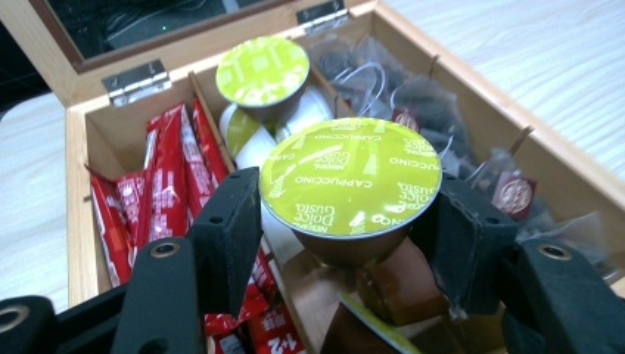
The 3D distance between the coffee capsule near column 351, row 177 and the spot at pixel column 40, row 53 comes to 0.204 m.
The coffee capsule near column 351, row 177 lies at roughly 0.090 m from the camera.
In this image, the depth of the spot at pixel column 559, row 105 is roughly 0.261 m.
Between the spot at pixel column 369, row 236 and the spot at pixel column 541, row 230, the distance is 0.131 m.
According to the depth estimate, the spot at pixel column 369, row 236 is 0.077 m from the camera.
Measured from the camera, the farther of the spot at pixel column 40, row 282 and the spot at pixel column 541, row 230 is the spot at pixel column 40, row 282.
